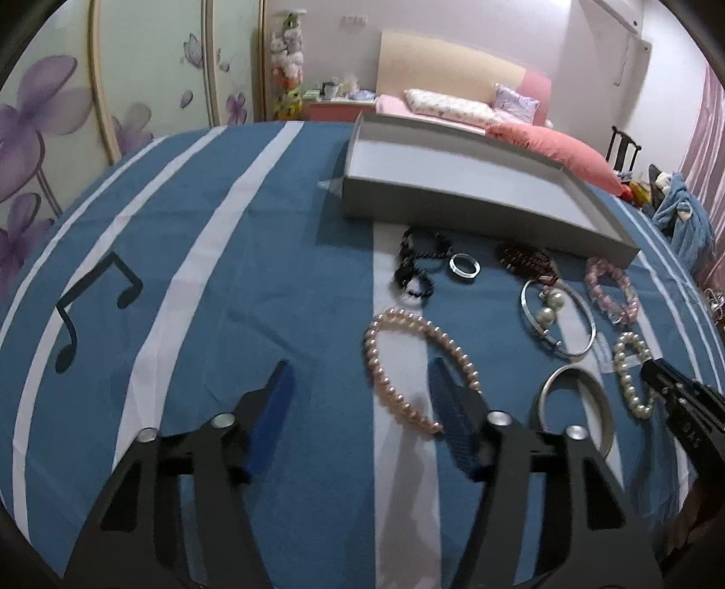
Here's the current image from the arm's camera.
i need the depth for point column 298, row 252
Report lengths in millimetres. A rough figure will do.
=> 176 millimeters
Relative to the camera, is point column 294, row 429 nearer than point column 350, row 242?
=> yes
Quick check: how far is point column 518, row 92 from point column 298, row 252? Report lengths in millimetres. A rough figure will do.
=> 2470 millimeters
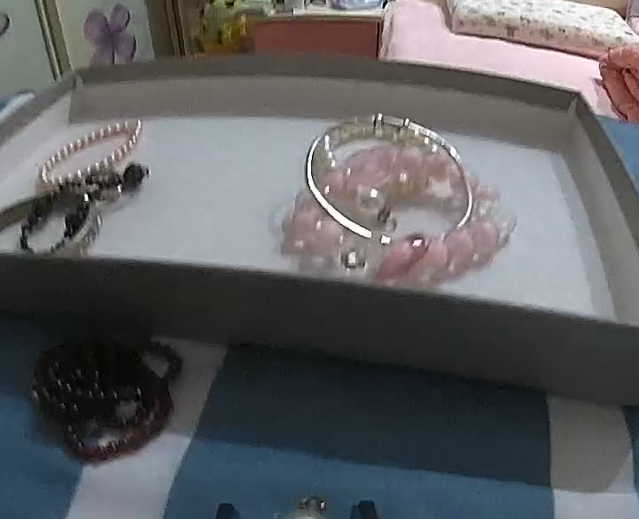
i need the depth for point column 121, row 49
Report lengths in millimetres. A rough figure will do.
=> 1772 millimeters
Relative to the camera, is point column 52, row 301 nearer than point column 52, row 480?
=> no
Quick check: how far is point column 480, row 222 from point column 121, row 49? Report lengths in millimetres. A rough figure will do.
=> 1893 millimeters
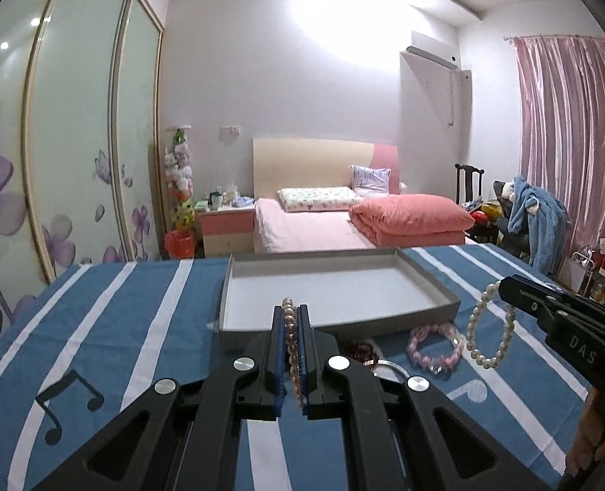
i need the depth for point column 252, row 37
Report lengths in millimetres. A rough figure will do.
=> 1750 millimeters
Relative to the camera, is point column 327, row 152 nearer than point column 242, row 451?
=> no
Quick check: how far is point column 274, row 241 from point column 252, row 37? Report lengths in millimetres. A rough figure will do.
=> 1967 millimeters
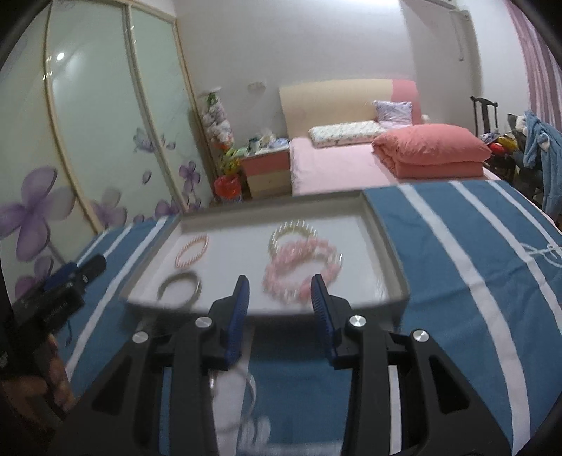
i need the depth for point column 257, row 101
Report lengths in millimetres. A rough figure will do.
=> 1882 millimeters
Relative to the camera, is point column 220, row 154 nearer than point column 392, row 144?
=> no
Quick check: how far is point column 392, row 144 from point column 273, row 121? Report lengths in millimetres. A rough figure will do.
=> 1338 millimeters
